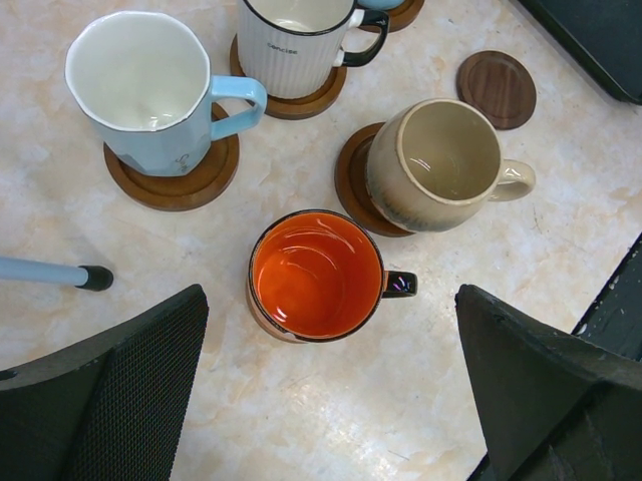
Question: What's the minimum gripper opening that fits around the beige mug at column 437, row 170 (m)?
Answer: About 0.106 m.

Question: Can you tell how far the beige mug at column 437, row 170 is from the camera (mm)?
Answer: Approximately 379 mm.

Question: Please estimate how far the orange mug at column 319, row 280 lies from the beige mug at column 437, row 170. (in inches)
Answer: Around 5.5 in.

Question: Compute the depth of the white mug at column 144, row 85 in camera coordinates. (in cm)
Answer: 32.3 cm, roughly.

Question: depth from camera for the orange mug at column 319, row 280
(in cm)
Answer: Estimated at 36.0 cm.

